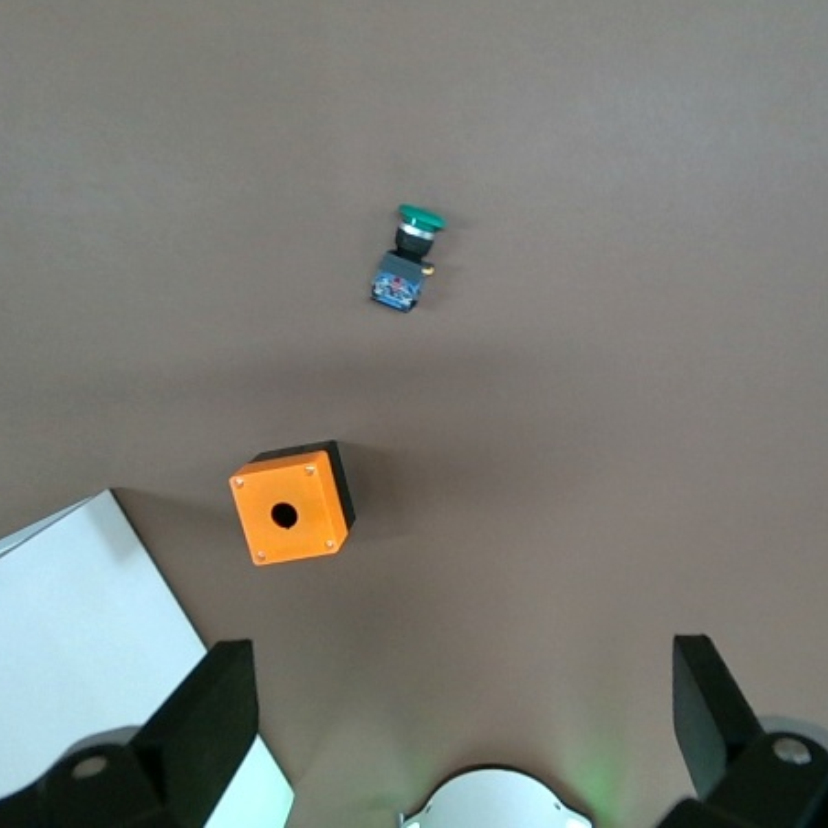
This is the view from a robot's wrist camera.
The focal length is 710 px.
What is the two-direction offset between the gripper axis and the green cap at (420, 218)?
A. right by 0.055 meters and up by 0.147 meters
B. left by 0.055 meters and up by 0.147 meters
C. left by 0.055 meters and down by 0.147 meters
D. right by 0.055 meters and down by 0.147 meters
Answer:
B
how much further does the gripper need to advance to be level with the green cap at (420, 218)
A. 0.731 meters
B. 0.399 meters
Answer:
B
